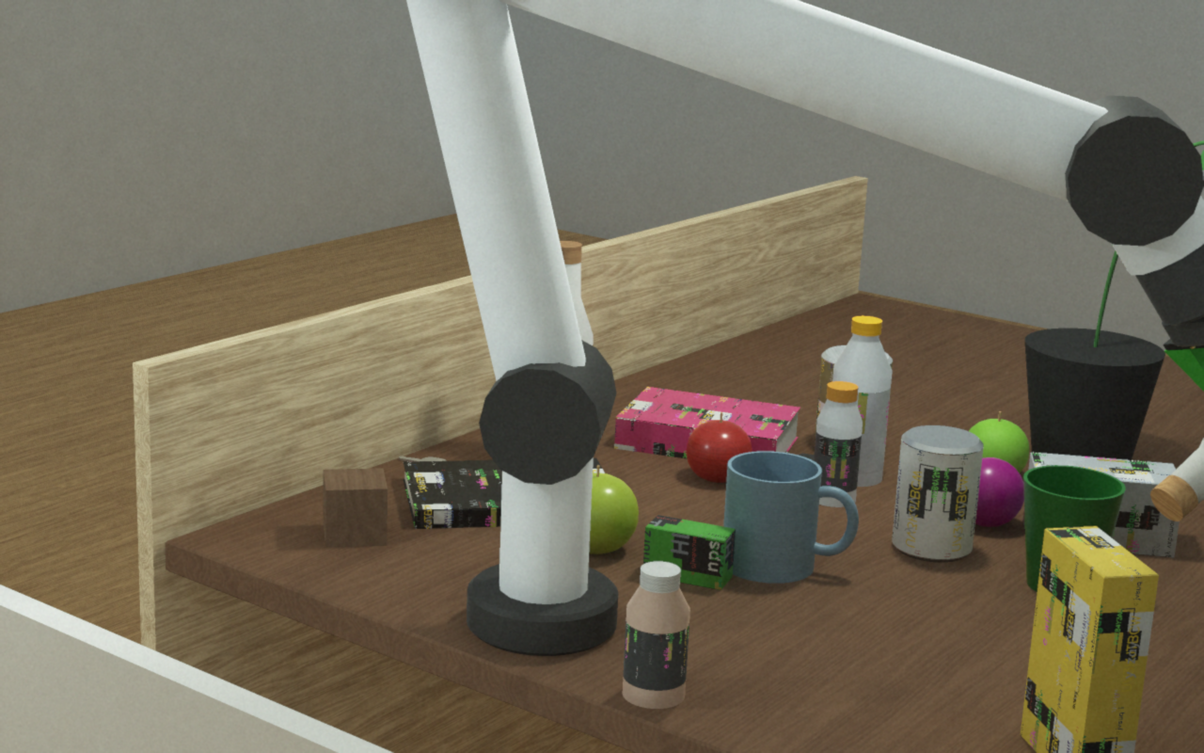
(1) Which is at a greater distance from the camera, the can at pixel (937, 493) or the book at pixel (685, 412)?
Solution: The book is the more distant one.
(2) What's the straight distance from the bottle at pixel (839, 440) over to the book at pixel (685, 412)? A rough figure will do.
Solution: Just about 0.2 m.
